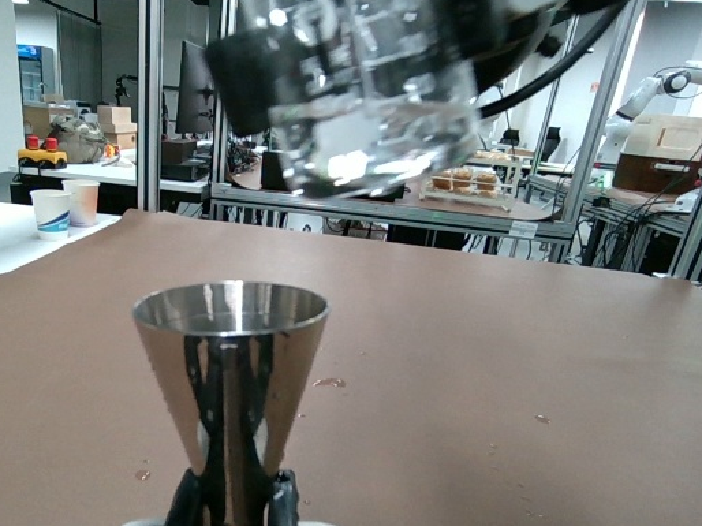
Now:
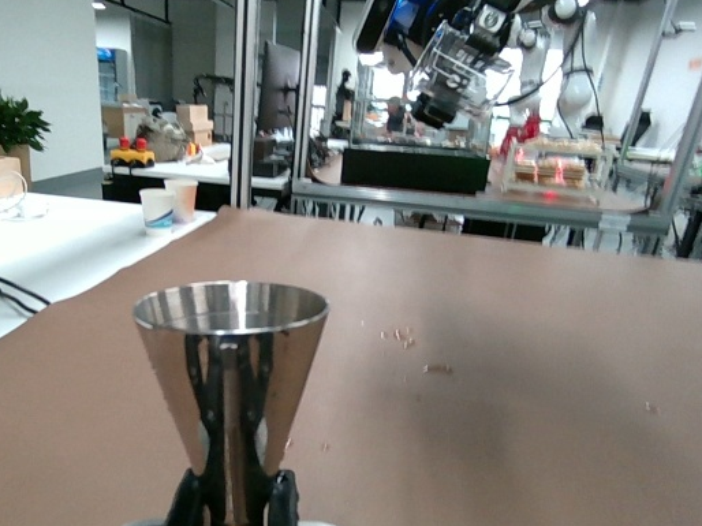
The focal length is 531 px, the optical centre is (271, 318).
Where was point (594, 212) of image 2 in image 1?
[505, 219]
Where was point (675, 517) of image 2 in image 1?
out of view
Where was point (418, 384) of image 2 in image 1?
[305, 400]
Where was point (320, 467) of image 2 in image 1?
hidden
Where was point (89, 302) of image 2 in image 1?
out of view
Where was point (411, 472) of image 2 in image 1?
hidden
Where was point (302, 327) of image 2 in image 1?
moved
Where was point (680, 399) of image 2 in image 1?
[572, 408]
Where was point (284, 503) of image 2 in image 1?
on the gripper
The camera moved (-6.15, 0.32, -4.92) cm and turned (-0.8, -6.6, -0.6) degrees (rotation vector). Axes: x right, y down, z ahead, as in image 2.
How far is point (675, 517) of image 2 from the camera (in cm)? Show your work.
Same point in image 1: out of view, so can't triangulate
Depth ≈ 37.7 cm
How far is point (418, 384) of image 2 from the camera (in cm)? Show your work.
Same point in image 1: (305, 400)
Lens distortion: small
Corrected for the turn = (305, 400) rotated by (0.8, 6.6, 0.6) degrees = (366, 394)
Disparity in x = 366 - 418 = -52 px
Pixels from centre = 366 - 271 = 95 px
Depth = (focal length * move right - pixels from centre * move ahead) / disparity = (531 * (-6.15) - 95 * (-4.92)) / (-52) = (-3265.65 - (-467.4)) / (-52) = -2798.25 / (-52) = 53.8 cm
